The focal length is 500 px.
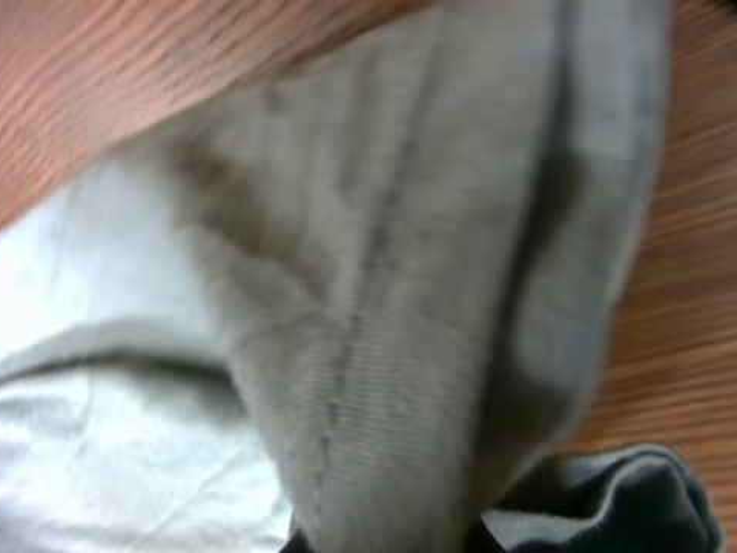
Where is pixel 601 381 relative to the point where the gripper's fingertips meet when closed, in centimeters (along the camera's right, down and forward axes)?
(6.3, -0.5, 4.4)

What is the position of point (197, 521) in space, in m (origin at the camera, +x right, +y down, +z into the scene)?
(-0.085, 0.122, 0.250)

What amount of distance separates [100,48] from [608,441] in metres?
0.188

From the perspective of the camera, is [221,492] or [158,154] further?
[221,492]

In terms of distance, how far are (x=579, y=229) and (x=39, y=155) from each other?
0.569 ft

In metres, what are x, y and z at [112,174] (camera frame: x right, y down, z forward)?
(-0.081, -0.032, 0.160)

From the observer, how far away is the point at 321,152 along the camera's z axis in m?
0.132

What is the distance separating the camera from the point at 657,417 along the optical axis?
0.139 meters

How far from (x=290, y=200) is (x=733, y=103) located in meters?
0.106

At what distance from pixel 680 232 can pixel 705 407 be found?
5.4 cm

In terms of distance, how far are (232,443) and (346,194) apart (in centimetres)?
12.5

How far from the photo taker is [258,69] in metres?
0.129

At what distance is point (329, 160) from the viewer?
5.18 inches

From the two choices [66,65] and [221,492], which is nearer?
[66,65]

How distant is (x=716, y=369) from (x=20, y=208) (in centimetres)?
23.4

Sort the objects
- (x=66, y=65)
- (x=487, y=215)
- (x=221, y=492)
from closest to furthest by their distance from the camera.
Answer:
1. (x=487, y=215)
2. (x=66, y=65)
3. (x=221, y=492)

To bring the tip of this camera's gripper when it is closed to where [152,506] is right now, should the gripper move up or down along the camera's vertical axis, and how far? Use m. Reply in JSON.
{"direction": "down", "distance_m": 0.083}

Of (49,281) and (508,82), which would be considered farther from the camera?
(49,281)

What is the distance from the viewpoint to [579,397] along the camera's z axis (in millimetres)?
143

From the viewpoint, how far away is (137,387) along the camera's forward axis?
21.1cm

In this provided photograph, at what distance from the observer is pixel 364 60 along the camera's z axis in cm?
11.6

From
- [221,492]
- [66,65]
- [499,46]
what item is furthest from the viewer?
[221,492]

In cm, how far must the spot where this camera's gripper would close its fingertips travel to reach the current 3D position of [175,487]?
18.7

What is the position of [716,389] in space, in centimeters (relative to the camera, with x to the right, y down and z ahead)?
(9.3, 3.0, 12.8)

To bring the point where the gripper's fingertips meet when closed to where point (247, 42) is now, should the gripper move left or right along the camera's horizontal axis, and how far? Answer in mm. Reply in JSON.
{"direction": "left", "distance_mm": 34}

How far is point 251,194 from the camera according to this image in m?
0.146

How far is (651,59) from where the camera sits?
0.096 meters
